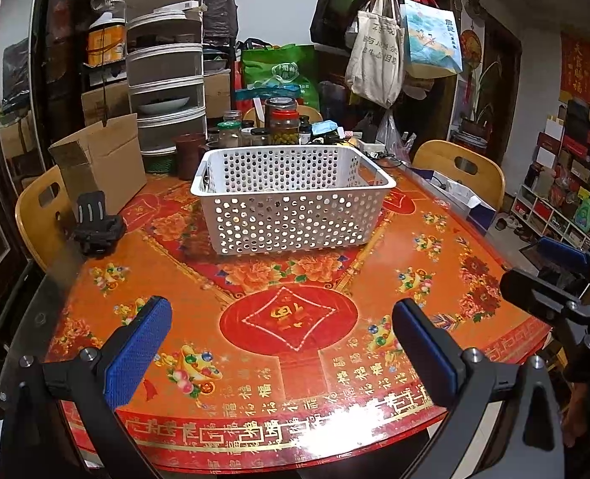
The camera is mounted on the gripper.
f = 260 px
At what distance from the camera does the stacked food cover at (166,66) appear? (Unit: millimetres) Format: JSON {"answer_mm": 522}
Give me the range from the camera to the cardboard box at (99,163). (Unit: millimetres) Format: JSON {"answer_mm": 401}
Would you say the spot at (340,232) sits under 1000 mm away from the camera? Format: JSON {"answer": true}
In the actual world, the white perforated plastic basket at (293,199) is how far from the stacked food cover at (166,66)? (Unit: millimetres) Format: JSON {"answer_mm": 556}
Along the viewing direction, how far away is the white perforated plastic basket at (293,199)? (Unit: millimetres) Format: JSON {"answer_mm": 349}
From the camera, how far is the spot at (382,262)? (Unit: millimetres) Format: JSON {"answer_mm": 423}
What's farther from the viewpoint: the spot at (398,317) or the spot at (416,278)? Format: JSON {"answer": "spot at (416,278)"}
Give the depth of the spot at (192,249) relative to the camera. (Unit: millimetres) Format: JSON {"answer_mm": 427}
